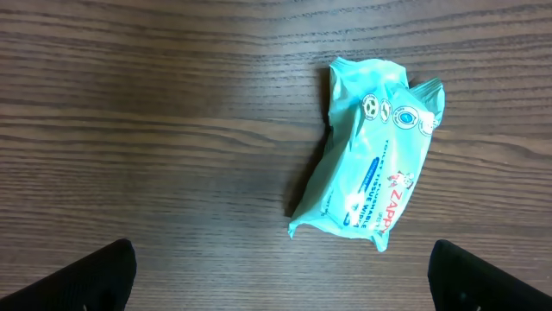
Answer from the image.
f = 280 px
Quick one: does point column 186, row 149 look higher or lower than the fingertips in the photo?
higher
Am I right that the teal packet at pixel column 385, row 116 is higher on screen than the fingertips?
yes
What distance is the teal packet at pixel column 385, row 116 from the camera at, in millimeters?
158 mm
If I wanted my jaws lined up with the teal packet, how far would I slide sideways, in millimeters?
62 mm right
